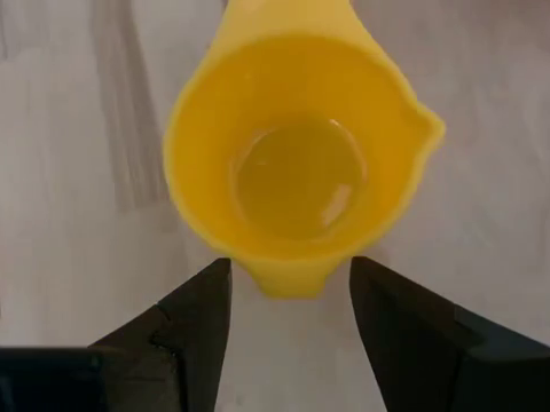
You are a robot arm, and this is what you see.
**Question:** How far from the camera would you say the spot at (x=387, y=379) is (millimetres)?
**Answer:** ~84 mm

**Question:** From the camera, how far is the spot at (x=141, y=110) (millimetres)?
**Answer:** ~170 mm

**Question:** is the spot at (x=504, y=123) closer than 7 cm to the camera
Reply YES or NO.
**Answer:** NO

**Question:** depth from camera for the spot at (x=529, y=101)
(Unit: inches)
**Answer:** ~5.7 in

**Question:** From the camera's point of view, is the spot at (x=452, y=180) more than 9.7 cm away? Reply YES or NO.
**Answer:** YES

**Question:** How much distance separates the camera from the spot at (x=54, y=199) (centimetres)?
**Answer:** ~16.9 cm

